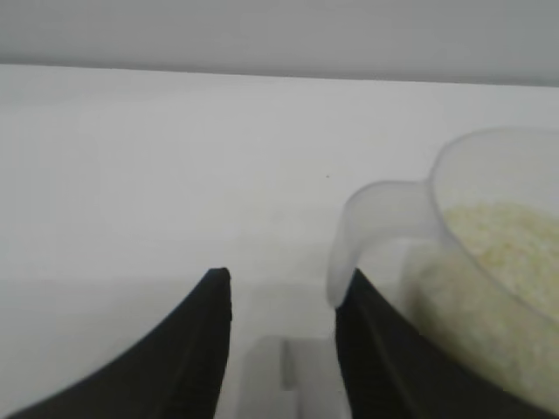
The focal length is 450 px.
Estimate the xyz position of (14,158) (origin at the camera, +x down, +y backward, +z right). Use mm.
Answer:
(-19, -214, -128)

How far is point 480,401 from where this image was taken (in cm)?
6.6

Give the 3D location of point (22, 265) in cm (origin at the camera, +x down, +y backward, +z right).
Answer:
(2.5, -16.4, -9.5)

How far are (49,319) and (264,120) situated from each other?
0.16m

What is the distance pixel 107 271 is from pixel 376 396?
4.59 inches

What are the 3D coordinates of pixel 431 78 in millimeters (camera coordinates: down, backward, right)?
(-92, -347, 112)

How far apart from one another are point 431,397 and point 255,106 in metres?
0.23

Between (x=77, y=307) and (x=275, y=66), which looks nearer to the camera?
(x=77, y=307)

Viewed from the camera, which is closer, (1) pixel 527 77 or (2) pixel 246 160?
(2) pixel 246 160

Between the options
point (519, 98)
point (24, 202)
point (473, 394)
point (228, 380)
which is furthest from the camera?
point (519, 98)

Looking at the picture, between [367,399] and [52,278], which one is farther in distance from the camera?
[52,278]

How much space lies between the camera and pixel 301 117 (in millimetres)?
272

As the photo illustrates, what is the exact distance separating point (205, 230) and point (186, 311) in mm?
94

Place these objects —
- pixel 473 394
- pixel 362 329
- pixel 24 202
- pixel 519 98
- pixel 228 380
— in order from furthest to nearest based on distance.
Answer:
pixel 519 98 > pixel 24 202 > pixel 228 380 > pixel 362 329 > pixel 473 394

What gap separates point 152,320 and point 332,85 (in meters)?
0.21

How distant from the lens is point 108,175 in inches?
8.31

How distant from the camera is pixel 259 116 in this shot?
0.27 m

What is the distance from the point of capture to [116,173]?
21.3cm

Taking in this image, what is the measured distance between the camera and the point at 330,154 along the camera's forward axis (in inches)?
9.52

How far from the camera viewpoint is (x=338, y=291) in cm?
17.1

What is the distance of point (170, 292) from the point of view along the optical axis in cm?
16.1

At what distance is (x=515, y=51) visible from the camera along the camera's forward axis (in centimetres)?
33.8
